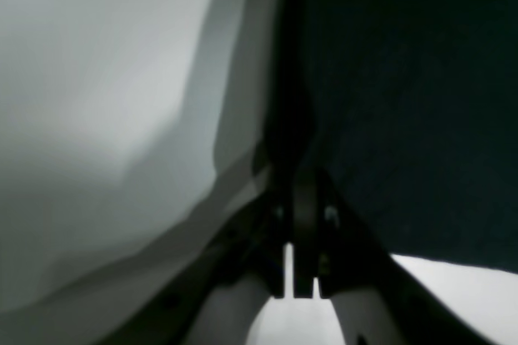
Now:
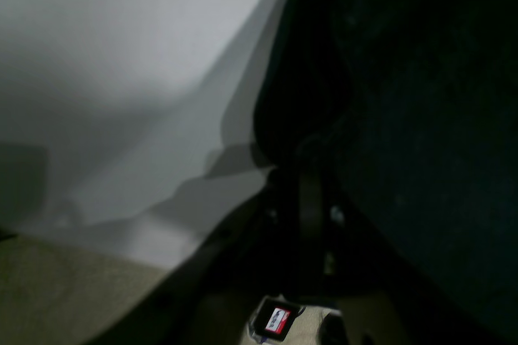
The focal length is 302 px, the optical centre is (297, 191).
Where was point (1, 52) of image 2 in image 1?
out of view
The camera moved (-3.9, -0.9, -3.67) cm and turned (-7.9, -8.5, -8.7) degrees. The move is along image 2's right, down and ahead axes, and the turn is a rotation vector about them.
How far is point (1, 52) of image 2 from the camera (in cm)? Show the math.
Match in image 1: out of view, so can't triangulate
Depth by eye ≈ 10.1 cm
